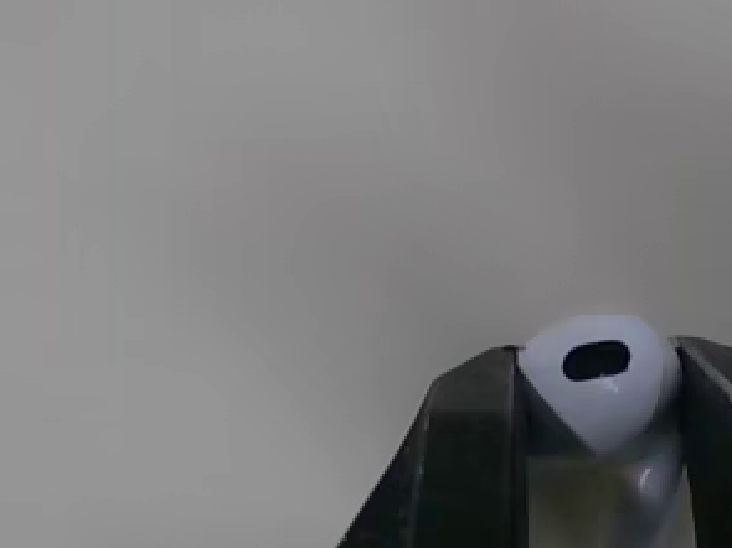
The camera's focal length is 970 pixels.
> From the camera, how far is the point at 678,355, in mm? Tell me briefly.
The point at 678,355 appears at a camera distance of 91 millimeters.
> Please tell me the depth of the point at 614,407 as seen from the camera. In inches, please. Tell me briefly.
The point at 614,407 sits 3.4 inches from the camera.
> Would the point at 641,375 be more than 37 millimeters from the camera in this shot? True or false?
True
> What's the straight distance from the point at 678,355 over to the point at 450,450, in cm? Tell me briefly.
distance from the point at 678,355 to the point at 450,450 is roughly 3.0 centimeters
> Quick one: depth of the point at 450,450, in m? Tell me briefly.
In camera coordinates, the point at 450,450 has a depth of 0.074 meters.
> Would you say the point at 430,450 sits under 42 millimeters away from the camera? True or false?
False
